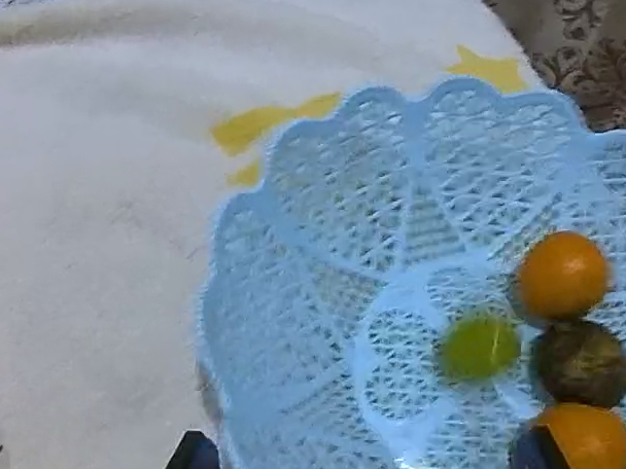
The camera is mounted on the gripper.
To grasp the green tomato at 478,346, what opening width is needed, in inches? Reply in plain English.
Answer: Edge to edge, the green tomato at 478,346 spans 1.3 in.
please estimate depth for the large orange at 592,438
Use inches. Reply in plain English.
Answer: The large orange at 592,438 appears at a camera distance of 8.2 in.
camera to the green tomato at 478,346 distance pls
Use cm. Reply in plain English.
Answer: The green tomato at 478,346 appears at a camera distance of 24.0 cm.
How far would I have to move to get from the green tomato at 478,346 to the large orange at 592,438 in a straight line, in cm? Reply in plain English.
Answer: The Euclidean distance from the green tomato at 478,346 to the large orange at 592,438 measures 5.7 cm.
